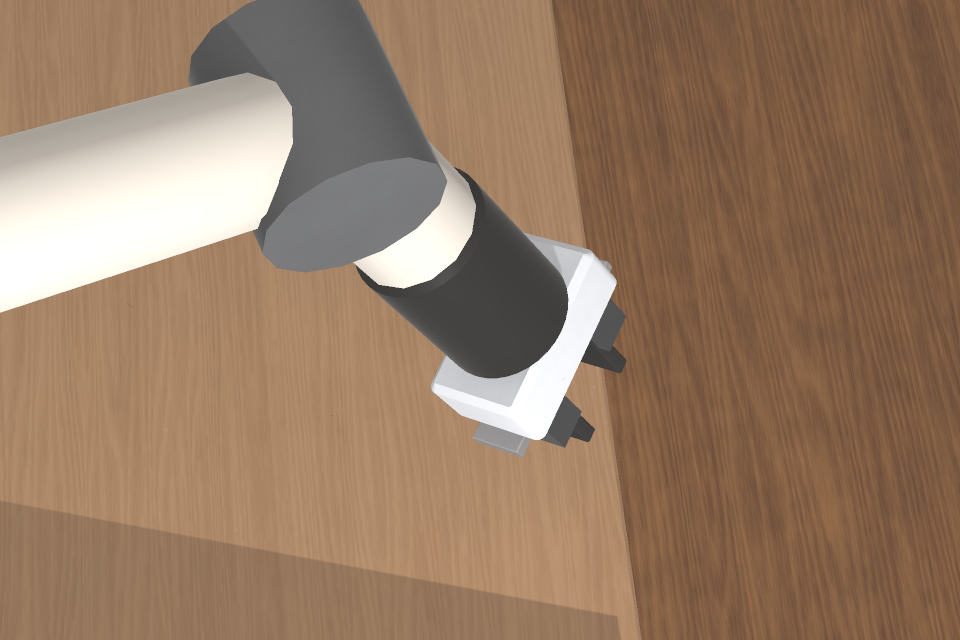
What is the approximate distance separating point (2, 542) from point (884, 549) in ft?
3.006

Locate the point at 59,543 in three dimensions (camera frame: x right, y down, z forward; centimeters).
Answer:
(-24.3, 12.9, 109.5)

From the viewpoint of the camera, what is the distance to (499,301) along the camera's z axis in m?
0.704

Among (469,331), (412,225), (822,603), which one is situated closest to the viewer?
(412,225)

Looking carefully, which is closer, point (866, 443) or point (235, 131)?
point (235, 131)

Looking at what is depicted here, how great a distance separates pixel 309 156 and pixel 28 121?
0.654 meters

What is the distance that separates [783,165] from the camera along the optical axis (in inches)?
74.78

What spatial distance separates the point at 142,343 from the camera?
1145 mm

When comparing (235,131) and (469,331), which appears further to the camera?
(469,331)

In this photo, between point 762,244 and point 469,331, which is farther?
point 762,244

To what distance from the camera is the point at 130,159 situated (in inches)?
22.47

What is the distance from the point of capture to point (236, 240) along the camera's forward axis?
1173mm

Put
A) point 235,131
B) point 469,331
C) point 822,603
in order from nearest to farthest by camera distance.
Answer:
point 235,131, point 469,331, point 822,603

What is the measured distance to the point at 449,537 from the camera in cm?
109.5

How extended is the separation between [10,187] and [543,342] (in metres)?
0.250

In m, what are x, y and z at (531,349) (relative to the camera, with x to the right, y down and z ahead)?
(0.020, 0.011, 0.732)

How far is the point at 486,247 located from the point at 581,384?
1.490ft

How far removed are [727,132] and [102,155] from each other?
1.403 meters

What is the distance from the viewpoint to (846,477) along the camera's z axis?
1767 millimetres

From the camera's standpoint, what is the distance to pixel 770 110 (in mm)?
1925

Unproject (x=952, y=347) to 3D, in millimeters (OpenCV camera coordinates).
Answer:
(453, 26, 1819)

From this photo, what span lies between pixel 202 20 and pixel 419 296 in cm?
60.4

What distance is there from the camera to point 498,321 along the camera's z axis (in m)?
0.711
